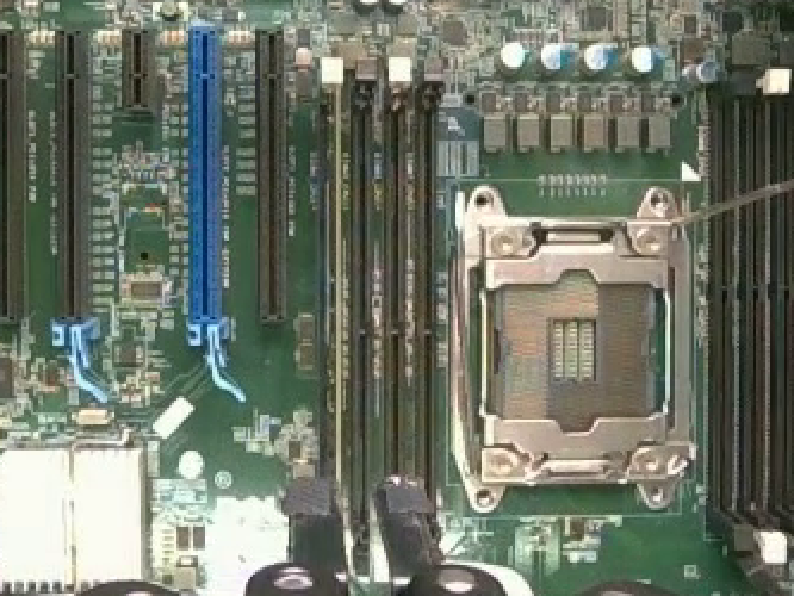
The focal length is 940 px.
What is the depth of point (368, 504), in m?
0.294
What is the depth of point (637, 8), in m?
0.300
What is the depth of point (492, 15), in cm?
29.8
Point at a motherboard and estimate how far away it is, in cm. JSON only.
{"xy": [351, 182], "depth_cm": 29.5}
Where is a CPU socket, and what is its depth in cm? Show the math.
Pixel: (575, 308)
Edges: (572, 220), (572, 482)
Size in pixels = 482 - 220 = 262 px
Physical size: about 8.3 cm
Depth = focal length * physical size / size in pixels = 940 * 8.3 / 262 = 29.8 cm
